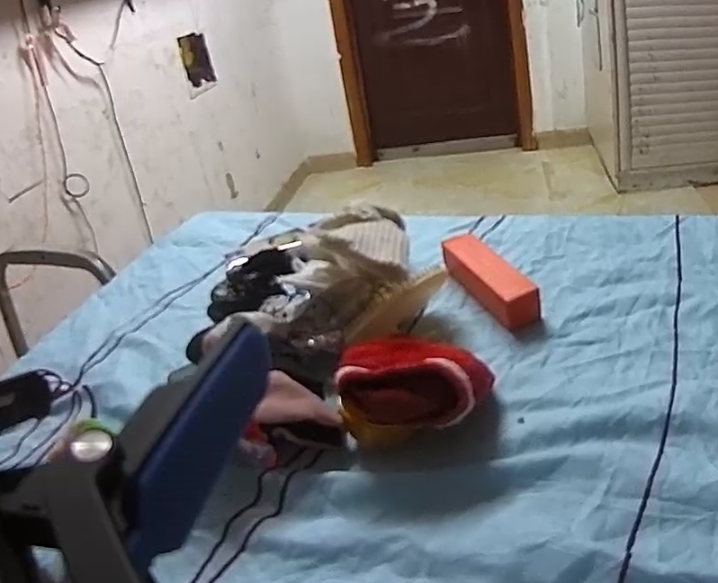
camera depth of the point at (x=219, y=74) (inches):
79
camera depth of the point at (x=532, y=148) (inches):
100
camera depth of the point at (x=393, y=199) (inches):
94
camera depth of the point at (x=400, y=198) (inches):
93
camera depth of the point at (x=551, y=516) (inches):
8
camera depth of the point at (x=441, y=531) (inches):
9
